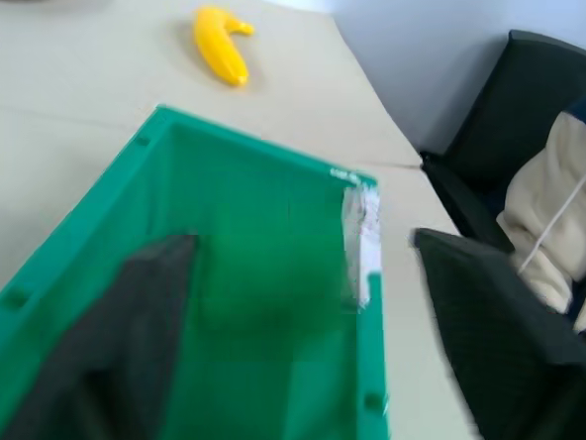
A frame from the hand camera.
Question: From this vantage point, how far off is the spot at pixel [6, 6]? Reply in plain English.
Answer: The z-distance from the camera to the spot at pixel [6, 6] is 0.391 m.

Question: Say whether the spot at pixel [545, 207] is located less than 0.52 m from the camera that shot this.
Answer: No

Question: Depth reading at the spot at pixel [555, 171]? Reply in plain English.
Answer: The distance from the camera to the spot at pixel [555, 171] is 0.651 m.

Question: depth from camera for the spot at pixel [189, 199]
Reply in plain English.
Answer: From the lens, the spot at pixel [189, 199] is about 0.197 m away.

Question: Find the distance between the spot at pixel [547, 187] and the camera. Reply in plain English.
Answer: The camera depth at the spot at pixel [547, 187] is 0.659 m.

